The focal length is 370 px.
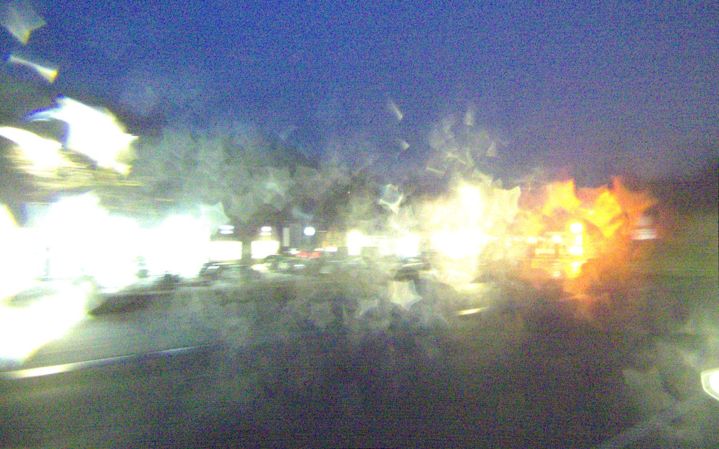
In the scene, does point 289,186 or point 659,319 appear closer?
point 659,319

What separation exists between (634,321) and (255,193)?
2581 cm

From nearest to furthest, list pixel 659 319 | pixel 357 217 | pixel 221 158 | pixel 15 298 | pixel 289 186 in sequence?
pixel 659 319
pixel 15 298
pixel 221 158
pixel 289 186
pixel 357 217

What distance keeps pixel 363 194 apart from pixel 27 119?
2464cm

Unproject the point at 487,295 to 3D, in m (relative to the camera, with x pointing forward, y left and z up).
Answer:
(7.73, -2.62, -1.39)

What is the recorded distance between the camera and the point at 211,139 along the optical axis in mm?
28150

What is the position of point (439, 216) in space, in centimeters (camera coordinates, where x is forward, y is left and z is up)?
(4319, -902, 117)

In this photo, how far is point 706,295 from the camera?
842 cm

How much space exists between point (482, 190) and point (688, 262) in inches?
1599

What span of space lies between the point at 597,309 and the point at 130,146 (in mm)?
27363

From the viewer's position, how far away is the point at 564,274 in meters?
12.4

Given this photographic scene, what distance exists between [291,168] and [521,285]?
75.7 feet

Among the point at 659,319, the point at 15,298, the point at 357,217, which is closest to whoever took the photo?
the point at 659,319

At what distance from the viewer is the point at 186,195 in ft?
77.3

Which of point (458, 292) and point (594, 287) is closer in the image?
point (458, 292)

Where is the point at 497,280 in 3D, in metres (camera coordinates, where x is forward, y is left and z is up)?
(10.70, -3.91, -1.48)

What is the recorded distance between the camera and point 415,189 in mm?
43462

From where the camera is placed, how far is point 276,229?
191ft

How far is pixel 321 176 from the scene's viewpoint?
124ft

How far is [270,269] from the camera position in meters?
10.4

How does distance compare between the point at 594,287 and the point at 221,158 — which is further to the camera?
the point at 221,158

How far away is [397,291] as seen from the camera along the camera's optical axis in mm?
8458

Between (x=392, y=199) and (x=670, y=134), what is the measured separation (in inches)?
1139
